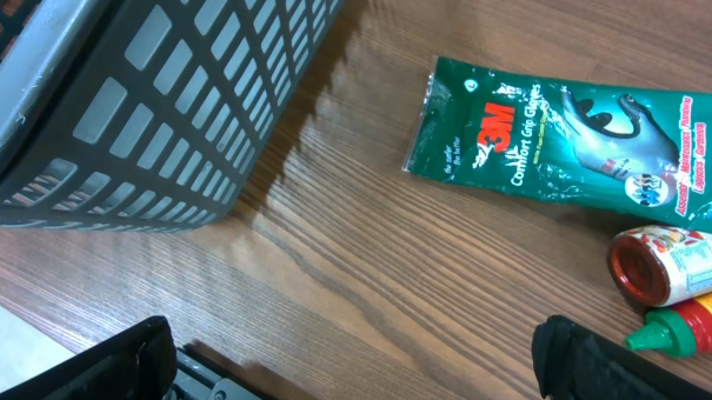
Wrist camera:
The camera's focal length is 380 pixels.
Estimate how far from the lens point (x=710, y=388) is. 33.4 centimeters
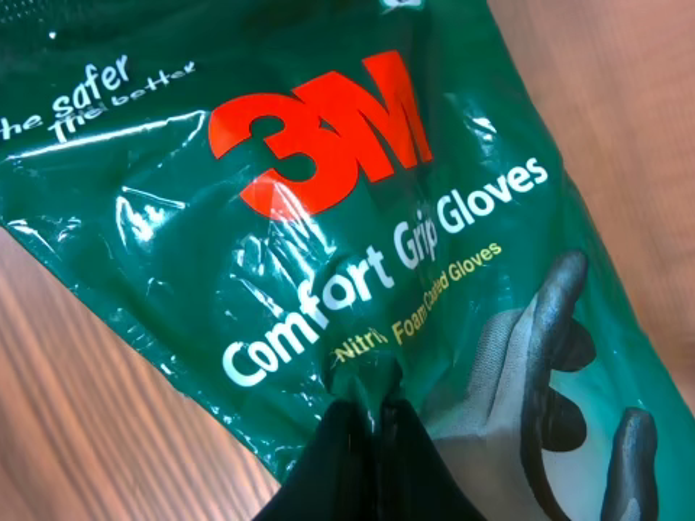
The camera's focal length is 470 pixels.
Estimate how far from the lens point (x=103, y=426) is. 22.9 centimeters
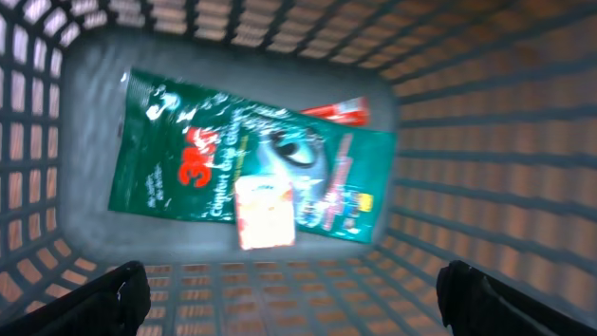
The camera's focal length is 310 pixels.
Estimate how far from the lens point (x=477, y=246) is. 28.3 centimeters
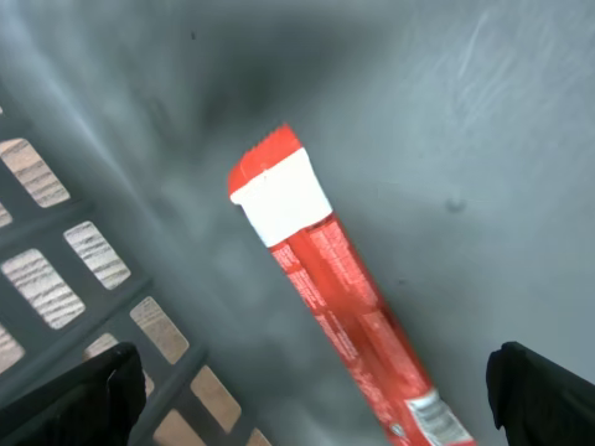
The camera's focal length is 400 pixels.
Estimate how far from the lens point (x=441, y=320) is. 15.4 centimeters
